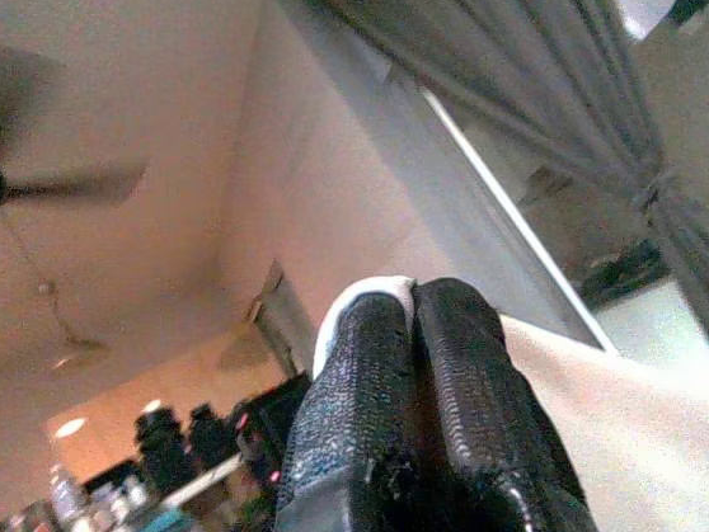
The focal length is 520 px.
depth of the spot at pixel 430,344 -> 0.077 m, roughly.
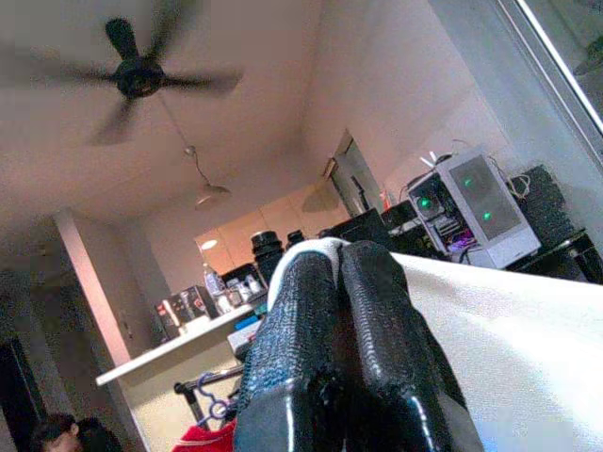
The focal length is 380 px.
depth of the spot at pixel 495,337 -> 0.099 m, roughly.
